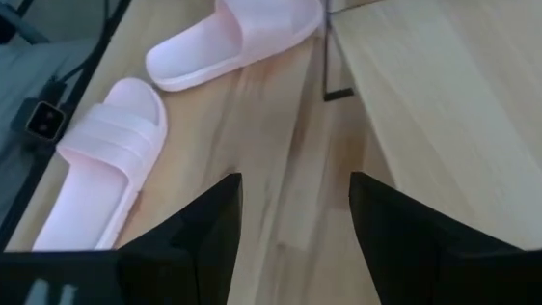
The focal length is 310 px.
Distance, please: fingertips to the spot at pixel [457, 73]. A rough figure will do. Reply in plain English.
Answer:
188 mm in a straight line.
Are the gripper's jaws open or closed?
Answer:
Open
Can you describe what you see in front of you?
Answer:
Two pale pink slide slippers rest on a light wood-look surface, one at the left and one near the top. A pale wooden panel fills the right side, and a small dark device with a cable sits at the left edge. My two black gripper jaws show at the bottom.
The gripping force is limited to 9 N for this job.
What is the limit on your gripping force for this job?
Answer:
My gripping force is limited to 9 N.
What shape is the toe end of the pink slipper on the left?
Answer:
Rounded
